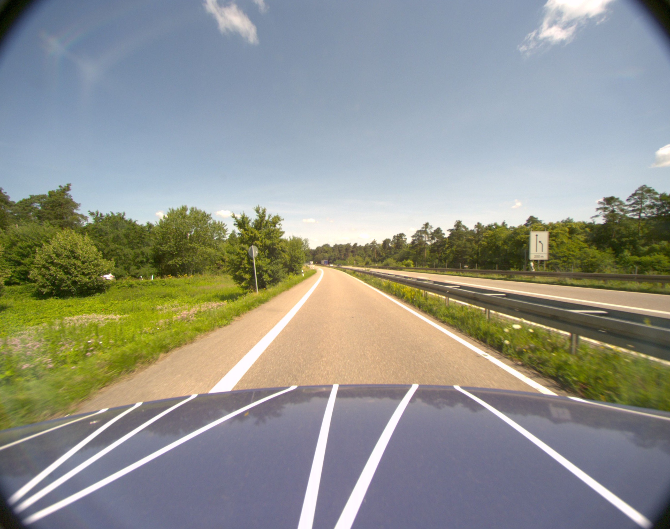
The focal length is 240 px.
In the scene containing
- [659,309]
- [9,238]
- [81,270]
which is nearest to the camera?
[659,309]

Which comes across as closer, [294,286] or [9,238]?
[294,286]

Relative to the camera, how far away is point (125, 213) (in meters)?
42.3

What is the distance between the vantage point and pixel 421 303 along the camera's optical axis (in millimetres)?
8489

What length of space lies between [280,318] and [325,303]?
2790 millimetres

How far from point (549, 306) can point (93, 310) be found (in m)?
26.6

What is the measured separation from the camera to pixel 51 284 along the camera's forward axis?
73.9ft

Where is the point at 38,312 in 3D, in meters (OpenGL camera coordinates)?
(-20.77, -3.18, -16.38)

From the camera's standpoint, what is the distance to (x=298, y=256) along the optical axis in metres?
34.8

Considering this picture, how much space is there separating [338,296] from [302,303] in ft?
7.77

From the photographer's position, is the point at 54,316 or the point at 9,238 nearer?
the point at 54,316

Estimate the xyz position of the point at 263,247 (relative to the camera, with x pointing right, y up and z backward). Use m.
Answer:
(-5.49, 1.50, -17.66)

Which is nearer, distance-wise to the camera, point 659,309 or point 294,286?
point 659,309

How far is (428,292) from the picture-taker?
8062mm

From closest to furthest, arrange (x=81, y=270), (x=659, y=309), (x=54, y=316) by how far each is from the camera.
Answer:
1. (x=659, y=309)
2. (x=54, y=316)
3. (x=81, y=270)

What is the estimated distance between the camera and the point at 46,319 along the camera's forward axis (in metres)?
14.3

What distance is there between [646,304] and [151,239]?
6195 cm

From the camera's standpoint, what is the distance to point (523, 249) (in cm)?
6548

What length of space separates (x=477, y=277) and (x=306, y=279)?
17.1m

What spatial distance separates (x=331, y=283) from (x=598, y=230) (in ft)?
308

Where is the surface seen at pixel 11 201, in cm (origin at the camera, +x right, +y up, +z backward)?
(-9064, 1823, -6559)

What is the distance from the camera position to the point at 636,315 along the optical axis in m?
6.57

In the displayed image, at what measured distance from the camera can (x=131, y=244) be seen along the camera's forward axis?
41.9 meters
